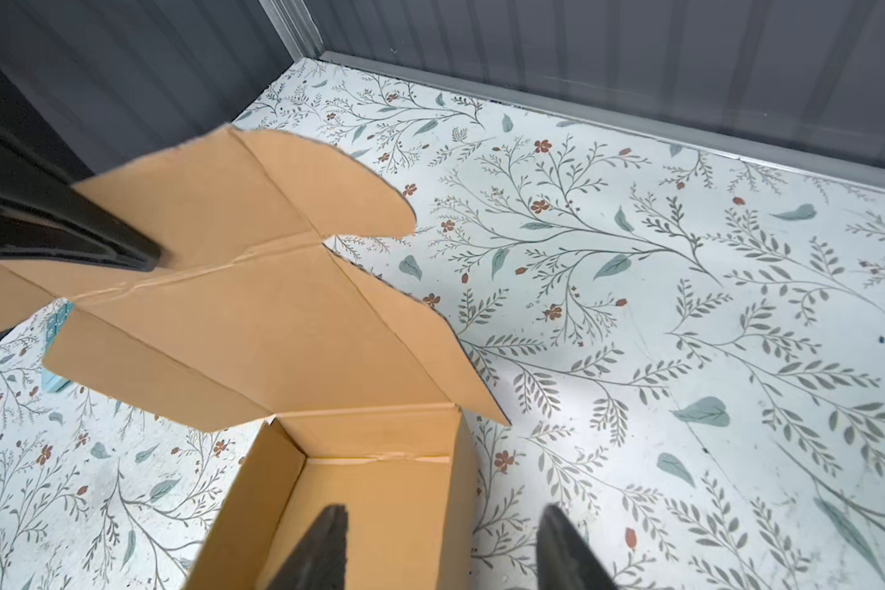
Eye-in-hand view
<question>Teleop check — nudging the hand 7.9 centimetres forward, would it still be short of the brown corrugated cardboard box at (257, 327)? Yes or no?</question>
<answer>yes</answer>
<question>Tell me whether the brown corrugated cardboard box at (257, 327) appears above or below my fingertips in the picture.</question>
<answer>above</answer>
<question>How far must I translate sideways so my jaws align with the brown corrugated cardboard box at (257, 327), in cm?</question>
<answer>left: 8.7 centimetres</answer>
